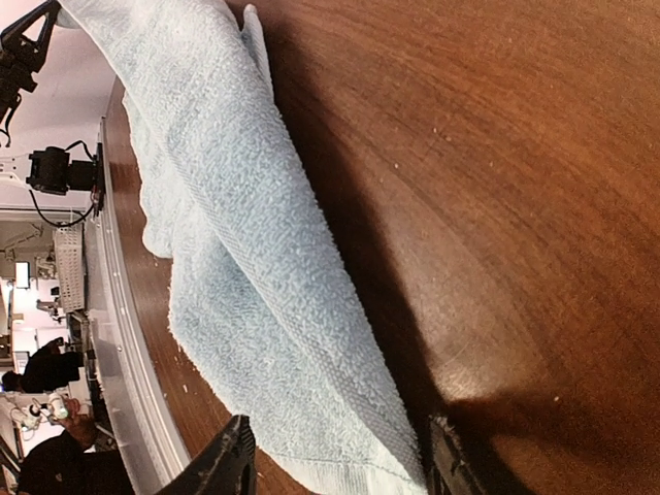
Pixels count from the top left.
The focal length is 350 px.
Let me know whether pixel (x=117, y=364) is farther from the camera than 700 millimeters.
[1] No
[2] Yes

1

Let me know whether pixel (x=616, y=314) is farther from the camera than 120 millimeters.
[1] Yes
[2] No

2

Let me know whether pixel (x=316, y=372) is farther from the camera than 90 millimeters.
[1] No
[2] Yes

2

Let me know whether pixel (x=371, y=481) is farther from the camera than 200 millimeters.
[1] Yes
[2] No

2

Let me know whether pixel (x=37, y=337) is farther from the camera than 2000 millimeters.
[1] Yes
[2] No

1

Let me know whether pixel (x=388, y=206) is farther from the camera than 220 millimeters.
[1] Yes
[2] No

2

